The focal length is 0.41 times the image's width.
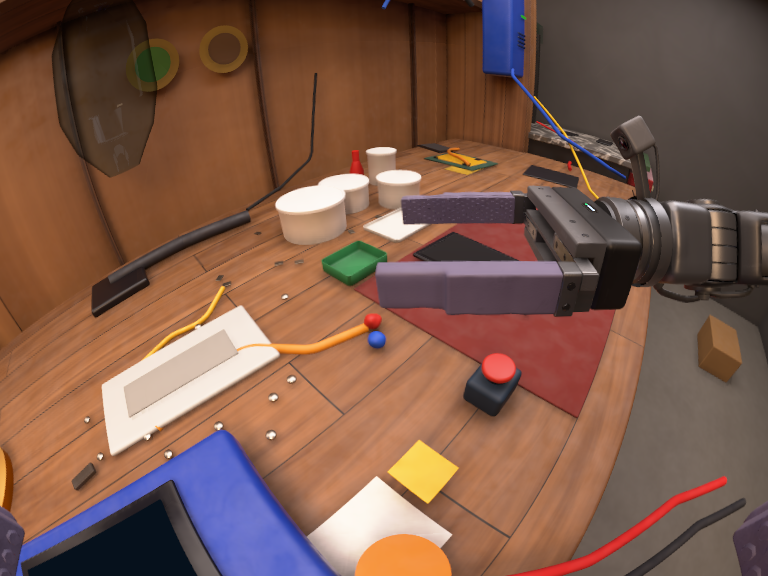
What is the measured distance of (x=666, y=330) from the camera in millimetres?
1406

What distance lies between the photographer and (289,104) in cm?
111.0

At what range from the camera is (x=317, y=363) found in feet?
1.63

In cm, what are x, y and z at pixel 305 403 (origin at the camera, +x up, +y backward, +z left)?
(-17.2, -43.6, 11.7)

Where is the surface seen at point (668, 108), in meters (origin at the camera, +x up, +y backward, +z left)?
(1.258, -1.294, -1.993)

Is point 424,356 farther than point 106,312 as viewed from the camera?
No

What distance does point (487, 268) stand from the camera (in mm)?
150

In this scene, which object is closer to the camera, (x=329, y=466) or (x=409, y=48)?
(x=329, y=466)

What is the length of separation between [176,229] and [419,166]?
1.06 meters

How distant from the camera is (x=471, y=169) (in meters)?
1.27

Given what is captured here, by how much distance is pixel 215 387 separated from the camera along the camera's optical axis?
0.44m

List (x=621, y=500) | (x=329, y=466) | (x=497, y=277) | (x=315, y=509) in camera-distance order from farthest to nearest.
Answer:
(x=621, y=500)
(x=329, y=466)
(x=315, y=509)
(x=497, y=277)

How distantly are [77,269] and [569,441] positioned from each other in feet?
4.62

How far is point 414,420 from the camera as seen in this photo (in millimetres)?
410

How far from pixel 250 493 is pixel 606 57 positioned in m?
2.83

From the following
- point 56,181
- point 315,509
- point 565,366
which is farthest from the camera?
point 56,181

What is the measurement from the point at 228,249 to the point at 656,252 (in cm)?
92.2

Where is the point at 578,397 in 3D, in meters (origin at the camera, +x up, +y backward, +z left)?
(-0.169, -0.402, -0.301)

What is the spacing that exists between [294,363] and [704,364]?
212.4cm

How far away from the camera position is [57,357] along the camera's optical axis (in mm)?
476

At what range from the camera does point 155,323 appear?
581 mm

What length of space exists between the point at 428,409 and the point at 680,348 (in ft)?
6.37

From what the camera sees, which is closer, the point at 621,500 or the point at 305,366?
the point at 305,366
